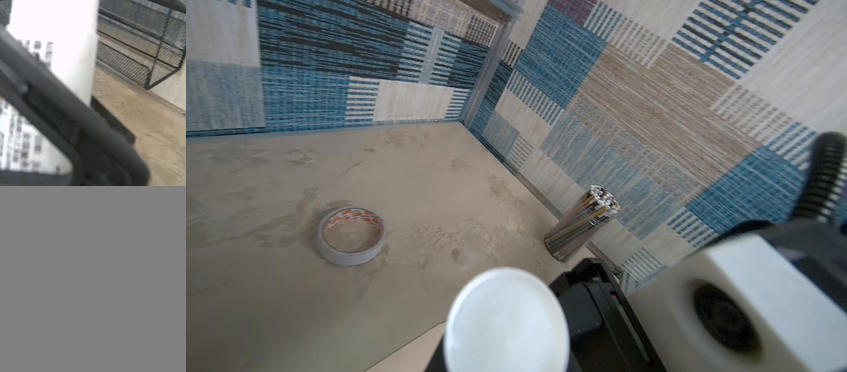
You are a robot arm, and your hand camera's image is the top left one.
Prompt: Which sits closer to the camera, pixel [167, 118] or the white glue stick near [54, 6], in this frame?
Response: The white glue stick near [54, 6] is closer to the camera.

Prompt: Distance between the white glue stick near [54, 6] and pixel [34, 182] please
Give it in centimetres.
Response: That's roughly 4.0 centimetres.

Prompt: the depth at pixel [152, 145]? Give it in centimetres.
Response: 51.2 centimetres or so.

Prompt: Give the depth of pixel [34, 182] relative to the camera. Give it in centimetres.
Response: It's about 5.5 centimetres away.

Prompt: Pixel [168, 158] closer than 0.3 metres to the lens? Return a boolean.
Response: false

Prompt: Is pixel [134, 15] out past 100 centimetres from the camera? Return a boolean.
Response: false

